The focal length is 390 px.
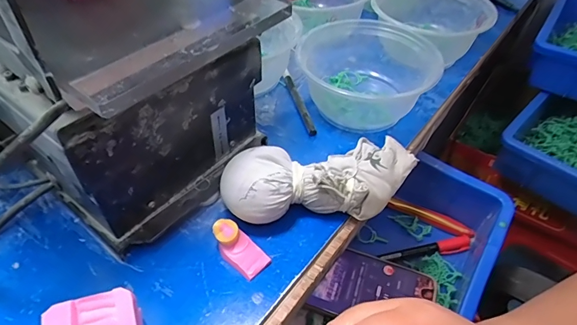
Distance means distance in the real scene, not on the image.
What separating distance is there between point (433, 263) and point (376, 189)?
18.7 cm

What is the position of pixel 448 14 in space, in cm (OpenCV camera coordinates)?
(20.1, -18.6, 49.4)

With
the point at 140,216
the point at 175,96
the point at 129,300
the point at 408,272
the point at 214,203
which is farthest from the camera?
the point at 408,272

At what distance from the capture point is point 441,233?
0.46 m

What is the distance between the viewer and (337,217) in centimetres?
31.2

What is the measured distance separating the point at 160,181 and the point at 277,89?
0.619ft

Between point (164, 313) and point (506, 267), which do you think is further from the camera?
point (506, 267)

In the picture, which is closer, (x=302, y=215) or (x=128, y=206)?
(x=128, y=206)

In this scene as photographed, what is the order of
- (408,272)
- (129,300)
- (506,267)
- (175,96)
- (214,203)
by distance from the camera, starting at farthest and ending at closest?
1. (506,267)
2. (408,272)
3. (214,203)
4. (175,96)
5. (129,300)

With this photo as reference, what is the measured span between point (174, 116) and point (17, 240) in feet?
0.53

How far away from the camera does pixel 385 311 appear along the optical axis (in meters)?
0.20

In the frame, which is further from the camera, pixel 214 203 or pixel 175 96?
pixel 214 203

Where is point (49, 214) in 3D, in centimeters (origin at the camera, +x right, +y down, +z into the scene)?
(-19.1, 4.1, 31.4)

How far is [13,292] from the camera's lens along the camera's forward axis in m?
0.27

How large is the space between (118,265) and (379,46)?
331 mm

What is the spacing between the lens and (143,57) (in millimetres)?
197

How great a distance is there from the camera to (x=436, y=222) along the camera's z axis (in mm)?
468

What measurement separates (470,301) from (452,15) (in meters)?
0.34

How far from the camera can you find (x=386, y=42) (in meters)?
0.42

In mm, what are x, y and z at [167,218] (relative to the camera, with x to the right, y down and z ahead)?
(-91, 42, 295)

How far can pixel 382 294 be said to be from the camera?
0.41m

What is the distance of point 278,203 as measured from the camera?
285mm

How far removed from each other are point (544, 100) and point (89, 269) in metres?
0.65
